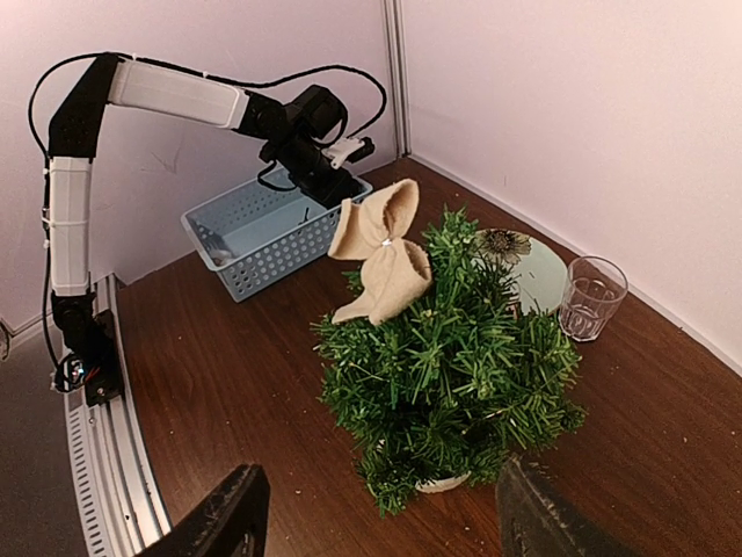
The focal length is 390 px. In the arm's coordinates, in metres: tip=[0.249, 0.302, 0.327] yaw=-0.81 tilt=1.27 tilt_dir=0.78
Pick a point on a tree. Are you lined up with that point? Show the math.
Tree: pixel (458, 360)
Going straight down, the gripper lands: below the image
Gap right in the image ≈ 0.033 m
Gap up in the image ≈ 0.074 m
Image right, in the arm's axes = (cos(yaw), sin(yaw)) = (cos(-0.81), sin(-0.81)) = (0.689, -0.724)
Image up, in the arm's axes = (-sin(yaw), cos(yaw)) = (0.724, 0.689)
Move = gap right · image right + gap up · image up = 0.033 · (0.689, -0.724) + 0.074 · (0.724, 0.689) = (0.076, 0.027) m
New position = tip + move = (0.249, 0.302) + (0.076, 0.027) = (0.325, 0.329) m
Length of the move = √(0.076² + 0.027²) = 0.081 m
Lined up (within 0.02 m)? 0.081 ≥ 0.02, so no
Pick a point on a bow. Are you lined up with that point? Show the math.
Bow: pixel (379, 253)
Going straight down, the gripper lands: below the image
Gap right in the image ≈ -0.003 m
Gap up in the image ≈ 0.156 m
Image right, in the arm's axes = (cos(yaw), sin(yaw)) = (cos(-0.81), sin(-0.81)) = (0.689, -0.724)
Image up, in the arm's axes = (-sin(yaw), cos(yaw)) = (0.724, 0.689)
Move = gap right · image right + gap up · image up = -0.003 · (0.689, -0.724) + 0.156 · (0.724, 0.689) = (0.111, 0.110) m
New position = tip + move = (0.249, 0.302) + (0.111, 0.110) = (0.360, 0.412) m
Length of the move = √(0.111² + 0.110²) = 0.156 m
Lined up (within 0.02 m)? 0.156 ≥ 0.02, so no
